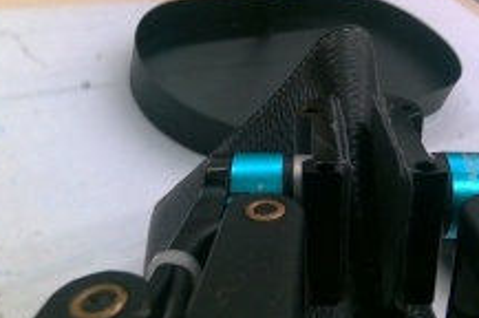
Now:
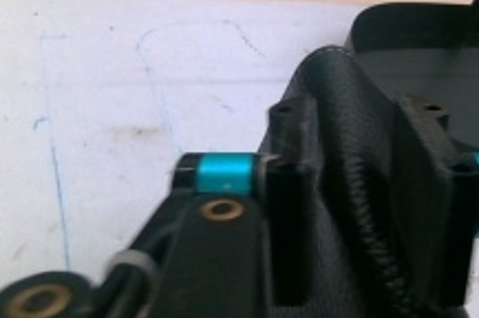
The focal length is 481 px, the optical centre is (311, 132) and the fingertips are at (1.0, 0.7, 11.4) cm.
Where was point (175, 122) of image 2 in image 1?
out of view
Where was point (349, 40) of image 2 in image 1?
[135, 41]
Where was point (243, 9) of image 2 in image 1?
[26, 18]
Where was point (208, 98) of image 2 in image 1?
out of view
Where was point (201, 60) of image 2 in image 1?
out of view
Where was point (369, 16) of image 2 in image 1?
[160, 14]
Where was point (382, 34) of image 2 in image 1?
[181, 29]
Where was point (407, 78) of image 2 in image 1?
[212, 70]
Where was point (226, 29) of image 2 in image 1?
[1, 42]
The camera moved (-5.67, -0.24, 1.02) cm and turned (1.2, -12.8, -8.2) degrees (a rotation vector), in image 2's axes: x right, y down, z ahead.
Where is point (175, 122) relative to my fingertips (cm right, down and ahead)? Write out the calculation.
Same point in image 1: out of view, so can't triangulate
Depth by eye ≈ 25.3 cm
Right of the camera = (x - centre x) × depth / focal length = (175 - 311) × 25.3 / 481 = -7.2 cm
Down from the camera = (y - centre y) × depth / focal length = (122 - 132) × 25.3 / 481 = -0.5 cm
Offset = (right, down, depth) - fingertips = (-7.2, -0.5, 25.3) - (1.0, 0.7, 11.4) = (-8.2, -1.2, 13.9) cm
Between the fingers? no
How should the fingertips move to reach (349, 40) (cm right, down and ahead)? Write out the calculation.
Same point in image 1: (135, 41)
Lens distortion: small
Without the rotation = (135, 41) rotated by (-1.2, 12.8, 8.2) degrees = (262, 40)
Parallax in x = 262 - 349 = -87 px
Pixels from centre = 262 - 311 = -49 px
Depth = (focal length × move right - pixels from centre × move ahead) / parallax = (481 × (-5.67) - (-49) × 1.02) / (-87) = (-2727.27 - (-49.98)) / (-87) = -2677.29 / (-87) = 30.8 cm
Right of the camera = (x - centre x) × depth / focal length = (349 - 311) × 30.8 / 481 = 2.4 cm
Down from the camera = (y - centre y) × depth / focal length = (40 - 132) × 30.8 / 481 = -5.9 cm
Offset = (right, down, depth) - fingertips = (2.4, -5.9, 30.8) - (1.0, 0.7, 11.4) = (1.4, -6.6, 19.4) cm
Between the fingers? no
